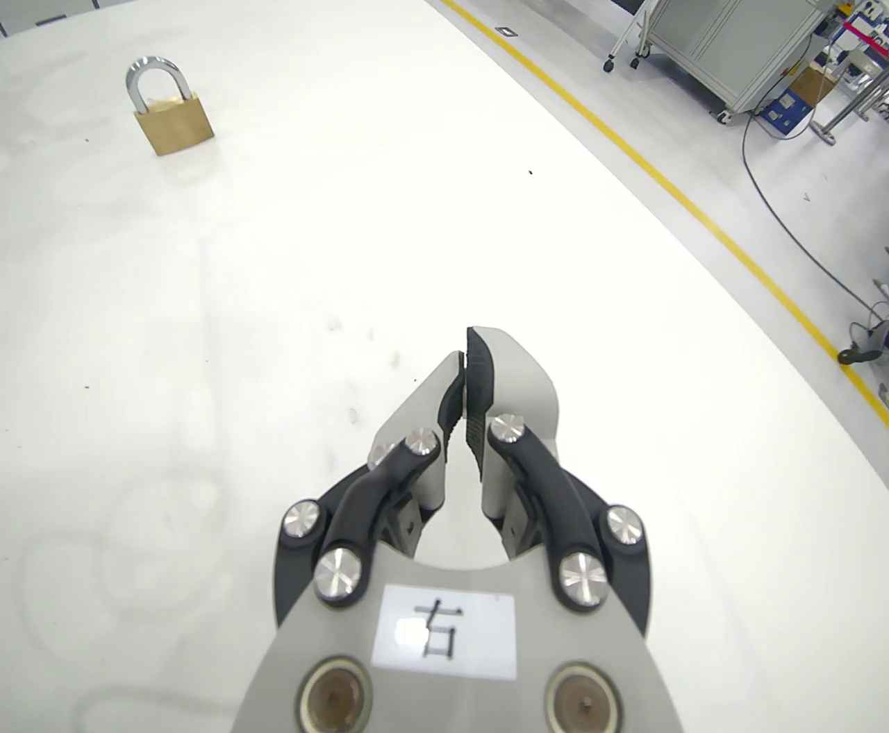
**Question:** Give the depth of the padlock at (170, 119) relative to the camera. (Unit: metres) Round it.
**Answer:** 0.22 metres

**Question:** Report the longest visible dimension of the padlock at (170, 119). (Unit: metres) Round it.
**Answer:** 0.06 metres

